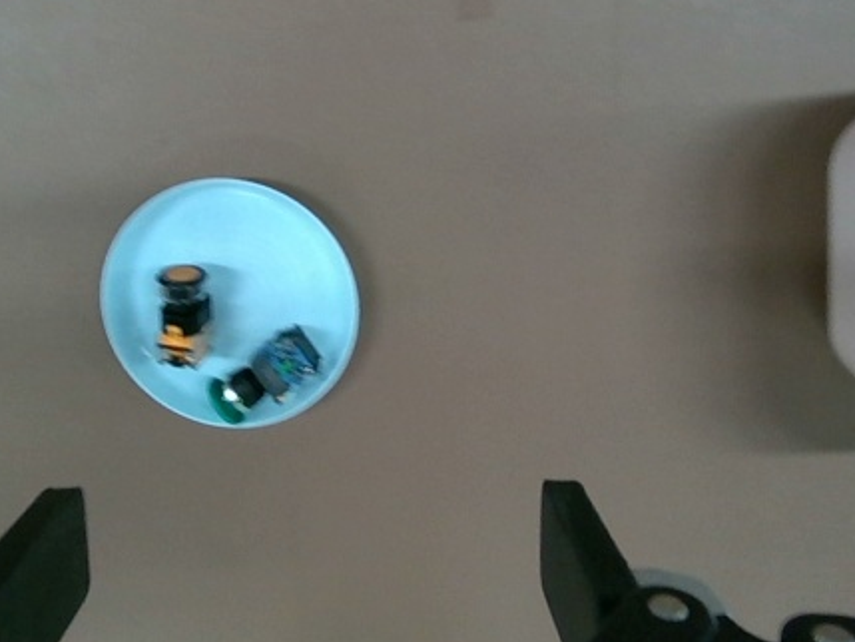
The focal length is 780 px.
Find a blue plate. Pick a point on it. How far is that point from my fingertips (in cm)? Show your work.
Where the fingertips would meet: pixel (318, 502), depth ≈ 16.4 cm
Blue plate: pixel (278, 270), depth ≈ 56.1 cm
Ahead = object depth - fingertip depth = 56.1 - 16.4 = 39.7 cm
Right of the fingertips ≈ -5.4 cm
Down from the fingertips ≈ -1.9 cm
Distance = √(ahead² + right² + down²) = √(39.7² + (-5.4)² + (-1.9)²) = 40.1 cm
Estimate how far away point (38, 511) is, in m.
0.140
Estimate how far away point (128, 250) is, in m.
0.558
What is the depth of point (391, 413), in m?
0.575
